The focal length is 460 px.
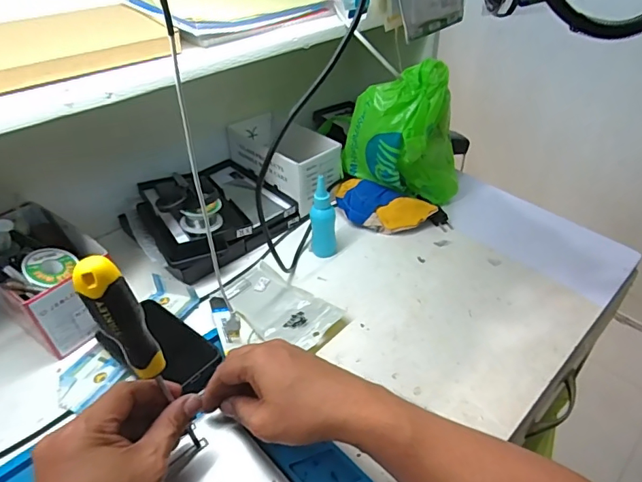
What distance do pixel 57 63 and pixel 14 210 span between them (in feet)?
0.809

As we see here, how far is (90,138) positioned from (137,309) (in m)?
0.428

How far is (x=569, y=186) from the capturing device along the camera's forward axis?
1437mm

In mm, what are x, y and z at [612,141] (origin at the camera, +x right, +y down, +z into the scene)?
(877, -298, 1309)

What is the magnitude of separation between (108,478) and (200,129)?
0.570 metres

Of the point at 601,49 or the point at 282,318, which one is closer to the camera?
the point at 282,318

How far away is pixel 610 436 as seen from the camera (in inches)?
47.57

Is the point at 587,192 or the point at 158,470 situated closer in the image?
the point at 158,470

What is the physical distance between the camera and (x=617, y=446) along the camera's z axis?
47.18 inches

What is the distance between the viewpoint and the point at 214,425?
44.9 cm

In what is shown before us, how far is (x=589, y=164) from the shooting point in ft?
4.699

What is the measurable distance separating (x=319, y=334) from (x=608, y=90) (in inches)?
48.19

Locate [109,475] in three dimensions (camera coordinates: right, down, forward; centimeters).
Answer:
(-14.0, 15.7, 32.3)

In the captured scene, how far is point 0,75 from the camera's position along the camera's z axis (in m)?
0.423

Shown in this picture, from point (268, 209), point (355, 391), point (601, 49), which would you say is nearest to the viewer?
point (355, 391)

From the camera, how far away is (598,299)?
0.583 metres

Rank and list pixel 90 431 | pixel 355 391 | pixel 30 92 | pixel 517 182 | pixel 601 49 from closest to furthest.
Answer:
pixel 90 431 < pixel 355 391 < pixel 30 92 < pixel 601 49 < pixel 517 182

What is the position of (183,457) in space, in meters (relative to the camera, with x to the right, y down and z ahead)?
(-0.121, 0.192, 0.424)

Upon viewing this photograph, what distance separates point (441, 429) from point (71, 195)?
0.583 m

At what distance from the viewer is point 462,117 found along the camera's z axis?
66.44 inches

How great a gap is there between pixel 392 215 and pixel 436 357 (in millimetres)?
253

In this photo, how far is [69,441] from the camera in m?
0.325
